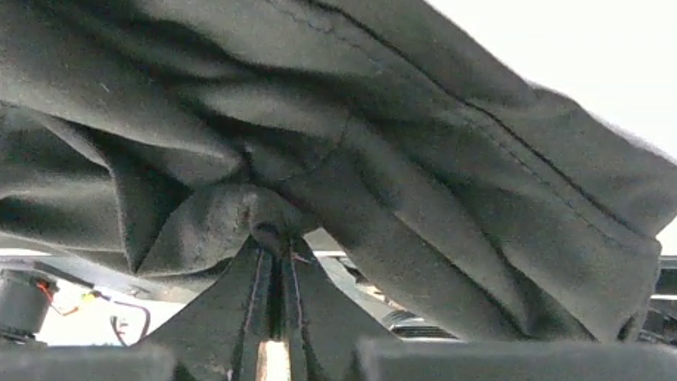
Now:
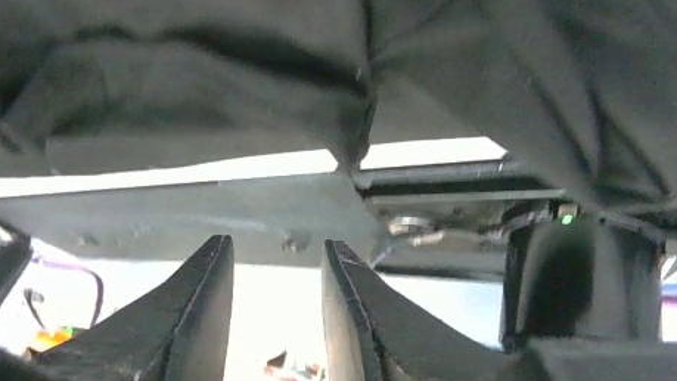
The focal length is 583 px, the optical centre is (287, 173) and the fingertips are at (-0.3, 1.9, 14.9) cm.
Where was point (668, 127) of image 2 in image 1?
[589, 287]
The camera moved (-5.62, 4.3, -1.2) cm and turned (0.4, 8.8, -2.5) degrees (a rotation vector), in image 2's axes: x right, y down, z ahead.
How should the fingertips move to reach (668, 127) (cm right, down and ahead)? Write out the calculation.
In image 1: (589, 287)
Lens distortion: small
Corrected for the turn = (589, 287) rotated by (-0.4, -8.8, 2.5) degrees = (479, 294)
Shift in x = 479 - 668 = -189 px
Pixels from centre = 479 - 287 = 192 px
Depth = (focal length · move right - pixels from centre · move ahead) / shift = (583 · (-5.62) - 192 · (-1.2)) / (-189) = (-3276.46 - (-230.4)) / (-189) = -3046.06 / (-189) = 16.1 cm
Right of the camera ≈ 10.7 cm
Down from the camera ≈ -1.3 cm
Offset = (right, down, depth) - fingertips = (10.7, -1.3, 16.1) - (-0.3, 1.9, 14.9) = (11.0, -3.2, 1.2) cm
Between the fingers? no
